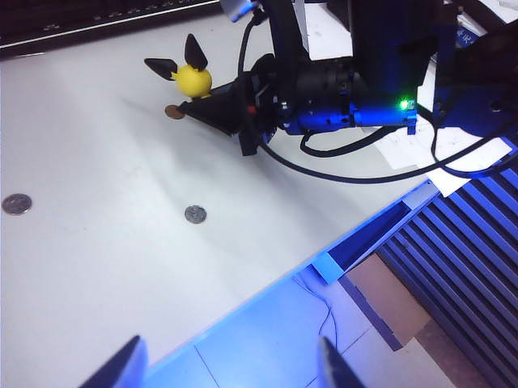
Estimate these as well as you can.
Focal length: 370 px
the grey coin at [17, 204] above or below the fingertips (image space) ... above
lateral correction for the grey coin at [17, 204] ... left
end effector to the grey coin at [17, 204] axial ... 0.170 m
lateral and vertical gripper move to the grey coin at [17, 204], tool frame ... left by 0.177 m; down by 0.060 m
